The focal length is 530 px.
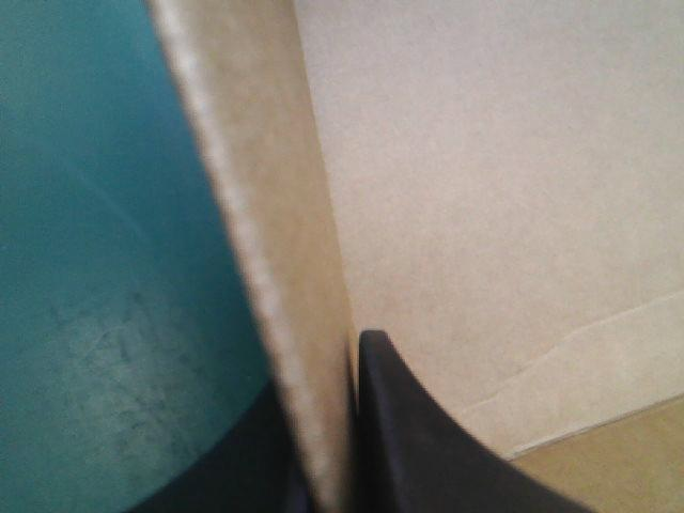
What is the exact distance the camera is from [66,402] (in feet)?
0.574

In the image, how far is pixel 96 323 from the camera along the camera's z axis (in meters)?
0.172

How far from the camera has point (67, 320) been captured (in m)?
0.172

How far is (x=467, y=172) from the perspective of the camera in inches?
6.82

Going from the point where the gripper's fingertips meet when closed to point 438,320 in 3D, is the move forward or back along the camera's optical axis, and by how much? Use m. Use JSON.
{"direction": "forward", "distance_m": 0.058}

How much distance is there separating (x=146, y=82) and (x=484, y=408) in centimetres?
15.1

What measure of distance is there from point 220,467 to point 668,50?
0.574 ft

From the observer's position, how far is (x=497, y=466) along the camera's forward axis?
67 millimetres

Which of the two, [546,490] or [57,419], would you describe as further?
[57,419]

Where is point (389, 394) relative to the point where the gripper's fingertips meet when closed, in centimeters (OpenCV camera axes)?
(0.7, -0.4, -3.3)

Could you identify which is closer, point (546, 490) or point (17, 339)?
point (546, 490)

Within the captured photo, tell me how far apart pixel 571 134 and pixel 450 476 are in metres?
0.138

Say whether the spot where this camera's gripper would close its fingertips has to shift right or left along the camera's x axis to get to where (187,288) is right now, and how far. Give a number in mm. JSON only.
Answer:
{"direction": "left", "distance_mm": 50}

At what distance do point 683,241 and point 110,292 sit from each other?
0.612 ft

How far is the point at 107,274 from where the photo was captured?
17.1 centimetres

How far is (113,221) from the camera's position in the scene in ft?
0.556

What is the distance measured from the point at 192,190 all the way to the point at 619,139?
138 millimetres

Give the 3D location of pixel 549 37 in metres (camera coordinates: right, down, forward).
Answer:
(0.065, -0.059, 0.164)

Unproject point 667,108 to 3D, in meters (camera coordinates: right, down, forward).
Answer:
(0.105, -0.039, 0.170)

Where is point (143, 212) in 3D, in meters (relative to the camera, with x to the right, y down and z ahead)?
(-0.062, -0.006, 0.169)

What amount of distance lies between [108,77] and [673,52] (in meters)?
0.174

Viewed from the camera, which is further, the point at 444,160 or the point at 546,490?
the point at 444,160

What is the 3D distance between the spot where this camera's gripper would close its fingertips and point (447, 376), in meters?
0.069

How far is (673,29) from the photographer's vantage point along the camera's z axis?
0.531 ft

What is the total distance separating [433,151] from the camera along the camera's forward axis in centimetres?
17.2
